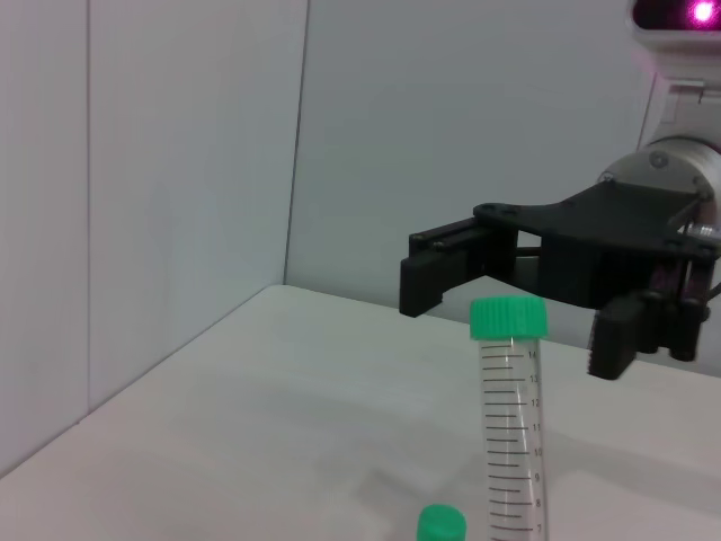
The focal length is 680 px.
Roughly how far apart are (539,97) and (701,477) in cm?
41.7

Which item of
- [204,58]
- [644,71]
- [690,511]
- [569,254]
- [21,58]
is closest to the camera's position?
[569,254]

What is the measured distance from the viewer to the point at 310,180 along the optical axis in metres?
0.863

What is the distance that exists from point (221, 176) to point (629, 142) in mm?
436

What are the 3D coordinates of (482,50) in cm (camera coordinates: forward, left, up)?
(76.3, -14.4, 24.7)

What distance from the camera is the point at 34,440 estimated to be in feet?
1.624

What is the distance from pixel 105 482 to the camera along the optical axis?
0.474m

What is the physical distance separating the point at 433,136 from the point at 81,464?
0.518 metres

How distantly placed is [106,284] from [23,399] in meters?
0.105

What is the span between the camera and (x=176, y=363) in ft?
2.128

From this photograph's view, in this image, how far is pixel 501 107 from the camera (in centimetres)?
77.4

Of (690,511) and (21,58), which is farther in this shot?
(690,511)

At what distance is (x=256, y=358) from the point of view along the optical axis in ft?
2.234

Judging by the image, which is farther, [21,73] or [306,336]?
[306,336]

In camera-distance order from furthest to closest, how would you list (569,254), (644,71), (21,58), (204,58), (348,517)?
1. (644,71)
2. (204,58)
3. (348,517)
4. (21,58)
5. (569,254)

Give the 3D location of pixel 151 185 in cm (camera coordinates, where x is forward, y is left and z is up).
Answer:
(56.6, 16.5, 7.2)

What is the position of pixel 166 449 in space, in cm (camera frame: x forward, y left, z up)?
(51.9, 14.0, -13.2)

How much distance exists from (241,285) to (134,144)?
281 millimetres

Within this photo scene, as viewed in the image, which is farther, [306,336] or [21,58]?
[306,336]

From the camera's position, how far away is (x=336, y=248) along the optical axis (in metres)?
0.878

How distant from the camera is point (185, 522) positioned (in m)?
0.446

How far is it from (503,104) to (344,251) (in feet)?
0.863

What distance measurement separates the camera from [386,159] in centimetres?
82.7
